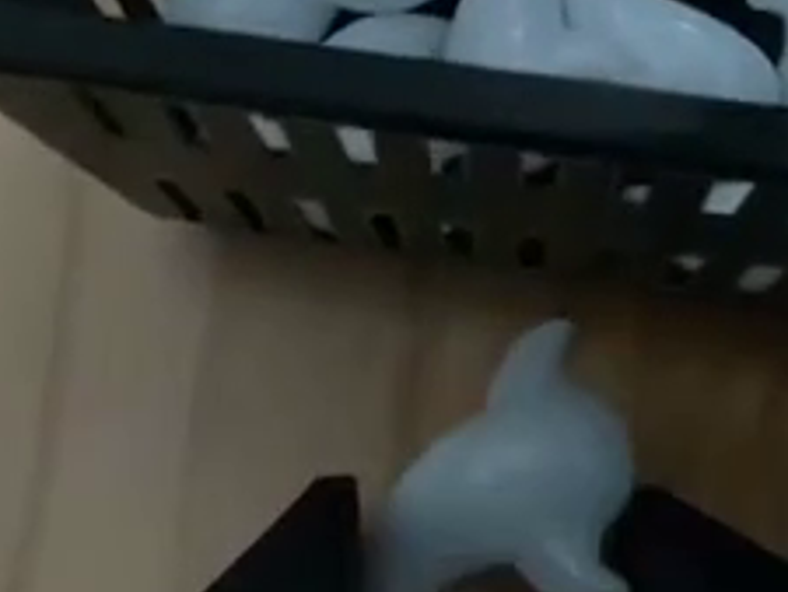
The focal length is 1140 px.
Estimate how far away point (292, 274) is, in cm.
10.9
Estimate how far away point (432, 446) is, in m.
0.100
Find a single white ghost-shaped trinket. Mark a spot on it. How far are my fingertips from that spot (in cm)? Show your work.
Where the fingertips would meet: at (544, 549), depth ≈ 11.0 cm
Single white ghost-shaped trinket: at (502, 488), depth ≈ 9.6 cm
Ahead = object depth - fingertip depth = 9.6 - 11.0 = -1.4 cm
Right of the fingertips ≈ -0.5 cm
Down from the fingertips ≈ -0.7 cm
Distance = √(ahead² + right² + down²) = √((-1.4)² + (-0.5)² + (-0.7)²) = 1.6 cm
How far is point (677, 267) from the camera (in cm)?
9.7
